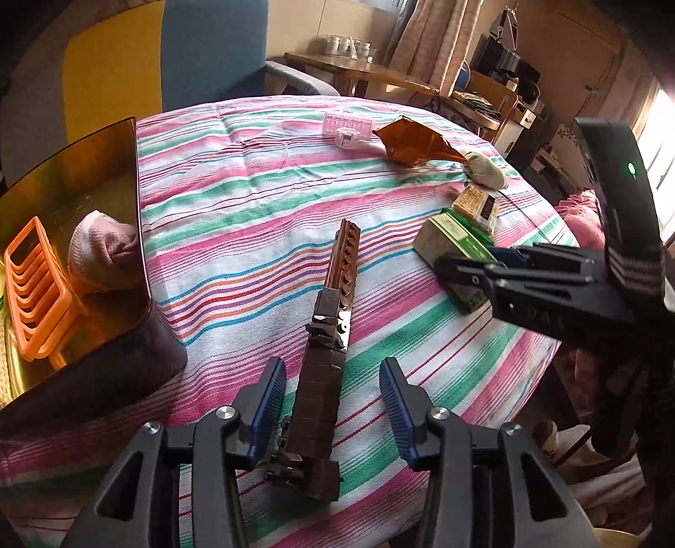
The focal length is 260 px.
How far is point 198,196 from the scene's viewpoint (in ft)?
0.611

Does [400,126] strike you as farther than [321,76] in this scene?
No

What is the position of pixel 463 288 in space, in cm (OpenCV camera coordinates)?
(9.2, -0.4, 16.5)

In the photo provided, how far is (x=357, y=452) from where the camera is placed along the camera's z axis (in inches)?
4.20

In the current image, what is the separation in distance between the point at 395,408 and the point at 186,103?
998mm

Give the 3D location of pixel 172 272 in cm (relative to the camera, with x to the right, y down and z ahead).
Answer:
(-10.1, -1.4, 14.2)

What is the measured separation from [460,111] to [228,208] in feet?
5.337

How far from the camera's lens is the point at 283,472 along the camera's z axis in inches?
3.14

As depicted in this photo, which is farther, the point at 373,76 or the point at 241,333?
the point at 373,76

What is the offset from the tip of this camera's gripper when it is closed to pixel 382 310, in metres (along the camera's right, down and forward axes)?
(0.031, -0.025, 0.024)

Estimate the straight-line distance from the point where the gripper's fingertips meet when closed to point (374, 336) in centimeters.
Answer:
3.0

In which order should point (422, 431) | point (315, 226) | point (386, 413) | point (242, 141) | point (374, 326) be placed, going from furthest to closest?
point (242, 141)
point (315, 226)
point (374, 326)
point (386, 413)
point (422, 431)

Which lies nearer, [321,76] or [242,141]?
[242,141]

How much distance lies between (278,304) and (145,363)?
0.080 meters

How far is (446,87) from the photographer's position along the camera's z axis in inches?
40.14

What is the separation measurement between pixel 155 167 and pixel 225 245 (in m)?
0.156

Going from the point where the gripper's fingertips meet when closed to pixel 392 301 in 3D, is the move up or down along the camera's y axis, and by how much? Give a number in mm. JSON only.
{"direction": "up", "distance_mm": 30}

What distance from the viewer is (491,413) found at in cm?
13.2

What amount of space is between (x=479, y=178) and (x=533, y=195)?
0.685ft

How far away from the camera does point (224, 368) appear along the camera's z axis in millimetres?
118

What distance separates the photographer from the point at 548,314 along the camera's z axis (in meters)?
0.082

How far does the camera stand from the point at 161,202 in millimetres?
175

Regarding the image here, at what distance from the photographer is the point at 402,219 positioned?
0.213 metres

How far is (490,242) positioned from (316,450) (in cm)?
22.8

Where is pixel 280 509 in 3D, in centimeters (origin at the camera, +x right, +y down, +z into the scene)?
(-2.3, 9.7, 8.5)

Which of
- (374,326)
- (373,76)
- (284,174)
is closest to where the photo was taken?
(374,326)

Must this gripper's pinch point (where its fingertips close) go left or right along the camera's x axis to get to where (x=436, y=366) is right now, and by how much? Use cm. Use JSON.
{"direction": "right", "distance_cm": 6.2}
